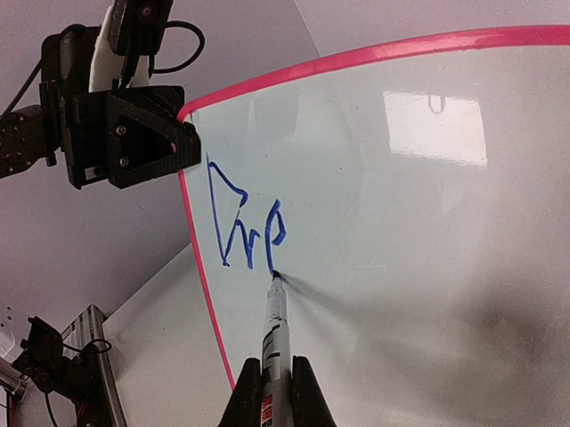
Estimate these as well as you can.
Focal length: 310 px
Find out if the marker at [274, 324] is farther than 5 cm from the camera

Yes

At what distance from the camera does pixel [487, 135] appear? A rough figure will do.

About 7 cm

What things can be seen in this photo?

A white board with a pinkish-red edge, blue handwritten strokes, a marker held by dark gripper fingers, another black gripper at the upper left, and some dark equipment with cables at the lower left.

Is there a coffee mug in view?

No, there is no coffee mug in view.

Please tell me the depth of pixel [12, 206] as seen from the camera. A rough figure will do.

About 41 cm

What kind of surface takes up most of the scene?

It is a glossy white board with a pinkish-red edge.

